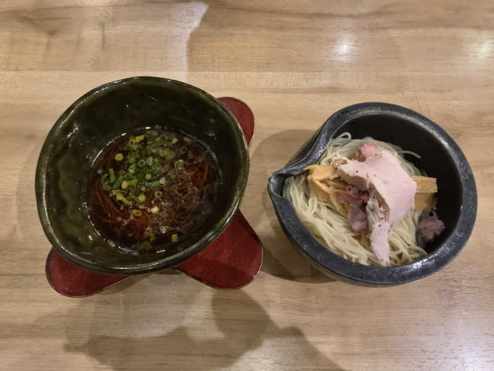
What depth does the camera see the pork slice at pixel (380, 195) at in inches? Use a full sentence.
The distance from the camera to the pork slice at pixel (380, 195) is 14.6 inches.
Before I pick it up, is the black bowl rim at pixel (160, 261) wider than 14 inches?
No
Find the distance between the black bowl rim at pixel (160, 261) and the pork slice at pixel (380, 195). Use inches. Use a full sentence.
From the black bowl rim at pixel (160, 261) to the pork slice at pixel (380, 195) it is 7.8 inches.
